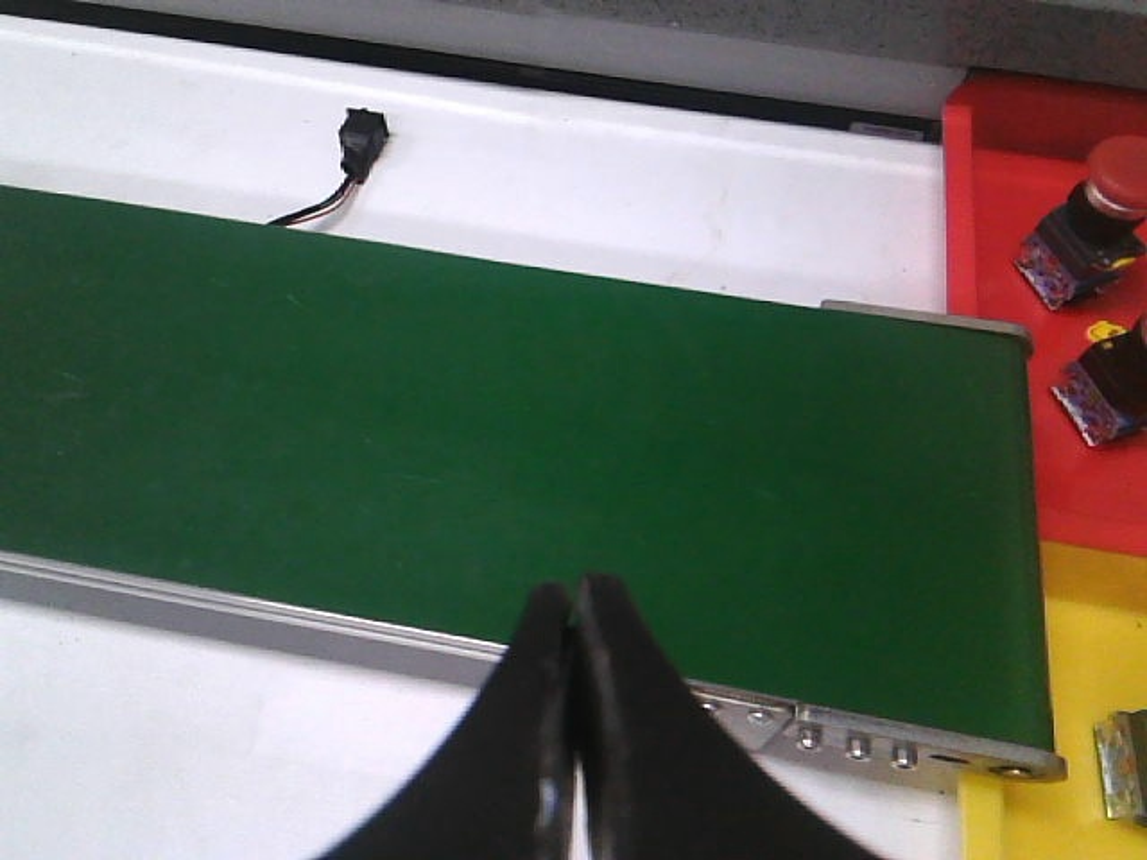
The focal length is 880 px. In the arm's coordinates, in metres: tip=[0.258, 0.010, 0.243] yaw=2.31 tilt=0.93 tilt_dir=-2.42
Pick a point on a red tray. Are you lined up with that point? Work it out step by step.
Red tray: at (1022, 135)
Going straight down, the gripper lands at: (586, 827)
Error right in the image ~ 0.232 m
Error up in the image ~ 0.324 m
Image right, in the arm's axes = (cos(yaw), sin(yaw)) = (cos(2.31), sin(2.31)) = (-0.674, 0.739)
Image up, in the arm's axes = (-sin(yaw), cos(yaw)) = (-0.739, -0.674)
Move = error right * image right + error up * image up = 0.232 * (-0.674, 0.739) + 0.324 * (-0.739, -0.674) = (-0.396, -0.047) m
New position = tip + move = (0.258, 0.010) + (-0.396, -0.047) = (-0.138, -0.037) m
Length of the move = sqrt((-0.396)**2 + (-0.047)**2) = 0.399 m
Lined up (within 0.02 m)? 0.399 >= 0.02, so no
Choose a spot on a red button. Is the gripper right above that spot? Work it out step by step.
Red button: at (1117, 162)
Going straight down, the gripper lands at: (586, 827)
Error right in the image ~ 0.222 m
Error up in the image ~ 0.240 m
Image right, in the arm's axes = (cos(yaw), sin(yaw)) = (cos(2.31), sin(2.31)) = (-0.674, 0.739)
Image up, in the arm's axes = (-sin(yaw), cos(yaw)) = (-0.739, -0.674)
Move = error right * image right + error up * image up = 0.222 * (-0.674, 0.739) + 0.240 * (-0.739, -0.674) = (-0.327, 0.002) m
New position = tip + move = (0.258, 0.010) + (-0.327, 0.002) = (-0.069, 0.012) m
Length of the move = sqrt((-0.327)**2 + 0.002**2) = 0.327 m
Lined up (within 0.02 m)? 0.327 >= 0.02, so no
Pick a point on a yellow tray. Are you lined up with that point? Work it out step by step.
Yellow tray: at (1094, 590)
Going straight down, the gripper lands at: (586, 827)
Error right in the image ~ 0.197 m
Error up in the image ~ 0.087 m
Image right, in the arm's axes = (cos(yaw), sin(yaw)) = (cos(2.31), sin(2.31)) = (-0.674, 0.739)
Image up, in the arm's axes = (-sin(yaw), cos(yaw)) = (-0.739, -0.674)
Move = error right * image right + error up * image up = 0.197 * (-0.674, 0.739) + 0.087 * (-0.739, -0.674) = (-0.197, 0.087) m
New position = tip + move = (0.258, 0.010) + (-0.197, 0.087) = (0.061, 0.097) m
Length of the move = sqrt((-0.197)**2 + 0.087**2) = 0.215 m
Lined up (within 0.02 m)? 0.215 >= 0.02, so no
